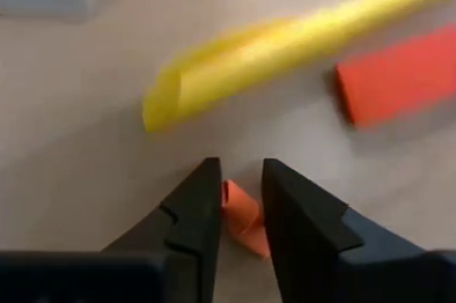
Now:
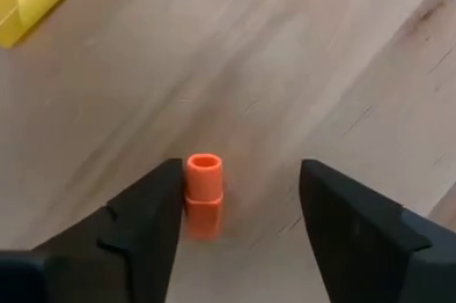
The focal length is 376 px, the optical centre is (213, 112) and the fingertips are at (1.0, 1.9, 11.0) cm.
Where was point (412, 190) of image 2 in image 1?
out of view
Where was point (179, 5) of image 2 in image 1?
[309, 147]
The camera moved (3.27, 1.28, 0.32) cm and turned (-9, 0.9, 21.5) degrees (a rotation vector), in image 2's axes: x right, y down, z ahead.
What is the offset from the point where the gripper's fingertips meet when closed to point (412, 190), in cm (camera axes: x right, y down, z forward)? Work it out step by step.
In image 1: out of view, so can't triangulate
Estimated depth ≈ 10.3 cm
Right of the camera = (x - centre x) × depth / focal length = (412 - 213) × 10.3 / 376 = 5.5 cm
Down from the camera = (y - centre y) × depth / focal length = (190 - 112) × 10.3 / 376 = 2.1 cm
Offset = (right, down, depth) - fingertips = (5.5, 2.1, 10.3) - (1.0, 1.9, 11.0) = (4.5, 0.2, -0.7) cm
Is that point where the fingertips would close? maybe
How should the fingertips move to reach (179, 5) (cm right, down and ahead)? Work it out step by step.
In image 1: (309, 147)
Lens distortion: small
Corrected for the turn = (309, 147) rotated by (9, -0.9, -21.5) degrees = (298, 53)
Parallax in x = 298 - 179 = 119 px
Pixels from centre = 298 - 213 = 85 px
Depth = (focal length × move right - pixels from centre × move ahead) / parallax = (376 × 3.27 - 85 × 0.32) / 119 = (1229.52 - 27.2) / 119 = 1202.32 / 119 = 10.1 cm
Right of the camera = (x - centre x) × depth / focal length = (179 - 213) × 10.1 / 376 = -0.9 cm
Down from the camera = (y - centre y) × depth / focal length = (5 - 112) × 10.1 / 376 = -2.9 cm
Offset = (right, down, depth) - fingertips = (-0.9, -2.9, 10.1) - (1.0, 1.9, 11.0) = (-1.9, -4.8, -0.9) cm
Is that point where the fingertips would close? no
